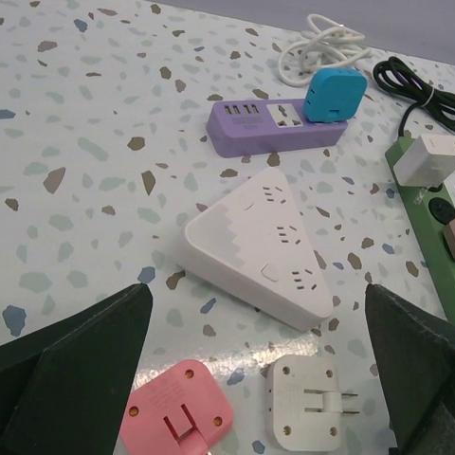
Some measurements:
### Image-space vertical direction needed to move the strip onto the pink plug at x=176, y=417: up or down?
down

### Is the gripper located right or left of the white plug at x=307, y=403 in the camera view?
left

### is the gripper left of the pink plug at x=176, y=417? Answer yes or no.
no

### Picture-wise, does getting the white plug at x=307, y=403 to the strip require moving it down or up?
up

